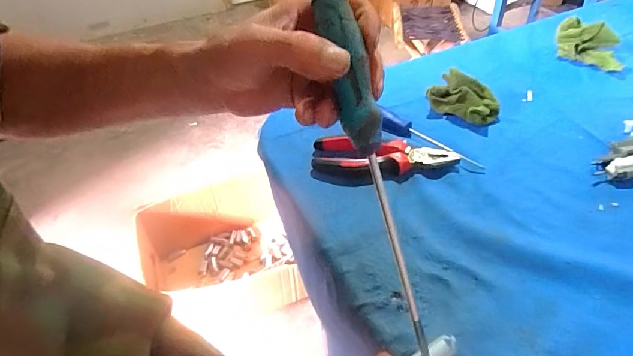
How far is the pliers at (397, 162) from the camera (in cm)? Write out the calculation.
Edge pixels: (311, 154), (461, 162)
Physical size parallel to the image plane ≈ 16.6 cm
Apparent size = sqrt((461 - 311)^2 + (162 - 154)^2) = 150 px
Focal length ≈ 410 px
Depth = focal length * physical size / apparent size = 410 * 16.6 / 150 = 45.4 cm
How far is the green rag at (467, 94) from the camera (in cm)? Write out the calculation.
Edge pixels: (427, 88), (498, 119)
Physical size parallel to the image plane ≈ 9.9 cm
Apparent size = sqrt((498 - 427)^2 + (119 - 88)^2) = 77 px
Depth = focal length * physical size / apparent size = 410 * 9.9 / 77 = 52.7 cm
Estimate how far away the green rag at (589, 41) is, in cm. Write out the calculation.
Edge pixels: (555, 44), (621, 63)
Physical size parallel to the image plane ≈ 10.8 cm
Apparent size = sqrt((621 - 555)^2 + (63 - 44)^2) = 69 px
Depth = focal length * physical size / apparent size = 410 * 10.8 / 69 = 64.2 cm
